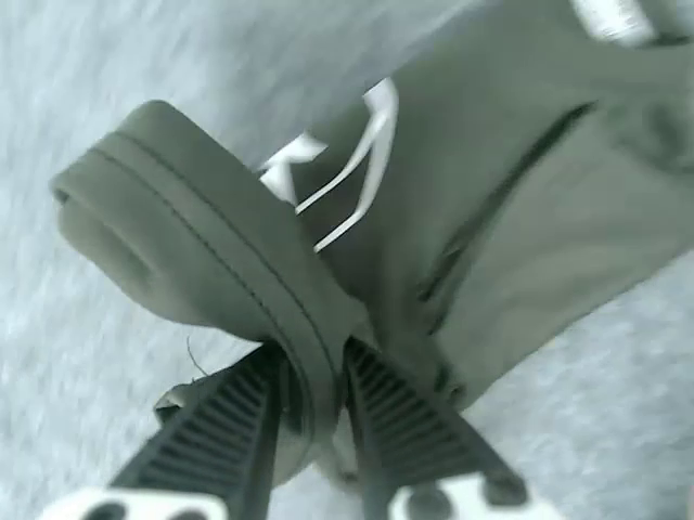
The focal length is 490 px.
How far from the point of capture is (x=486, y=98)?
18.9 cm

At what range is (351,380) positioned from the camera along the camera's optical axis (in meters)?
0.110

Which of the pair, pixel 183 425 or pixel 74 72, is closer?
pixel 183 425

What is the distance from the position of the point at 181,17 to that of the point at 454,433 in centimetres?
21.9

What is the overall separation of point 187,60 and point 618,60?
182 millimetres

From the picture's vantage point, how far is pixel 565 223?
18.9 cm

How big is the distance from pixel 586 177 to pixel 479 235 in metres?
0.044

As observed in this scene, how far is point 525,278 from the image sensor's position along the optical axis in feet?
0.637

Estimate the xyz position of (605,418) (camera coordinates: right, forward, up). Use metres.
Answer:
(0.128, 0.237, -0.078)

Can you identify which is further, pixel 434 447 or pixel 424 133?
pixel 424 133

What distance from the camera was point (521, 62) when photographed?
0.626ft

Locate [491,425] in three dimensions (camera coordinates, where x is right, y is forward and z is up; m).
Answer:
(0.074, 0.239, -0.082)

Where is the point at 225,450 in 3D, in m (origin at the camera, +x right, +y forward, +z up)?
(-0.020, 0.088, -0.035)

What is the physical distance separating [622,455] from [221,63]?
0.270 meters

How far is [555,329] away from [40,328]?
23.3 centimetres

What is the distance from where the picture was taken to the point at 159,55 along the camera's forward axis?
0.231 meters

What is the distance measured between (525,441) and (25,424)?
24.7 cm

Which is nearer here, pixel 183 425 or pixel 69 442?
pixel 183 425

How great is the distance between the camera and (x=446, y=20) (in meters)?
0.221

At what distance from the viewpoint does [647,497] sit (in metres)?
0.250

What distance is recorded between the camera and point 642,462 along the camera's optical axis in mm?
244
